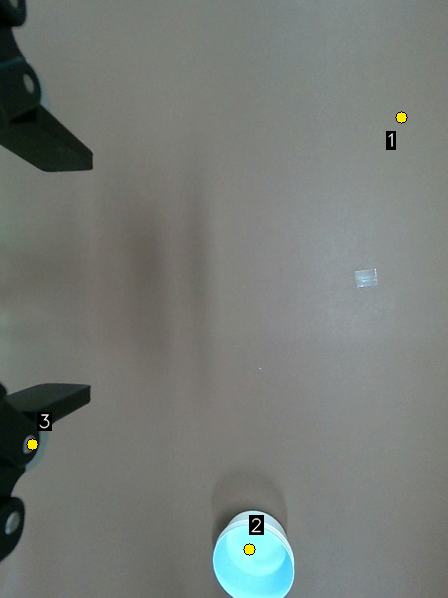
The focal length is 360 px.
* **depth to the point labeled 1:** 50.9 cm.
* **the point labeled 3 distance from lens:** 10.4 cm.
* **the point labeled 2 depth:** 57.7 cm.
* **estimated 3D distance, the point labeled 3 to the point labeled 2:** 60.0 cm.
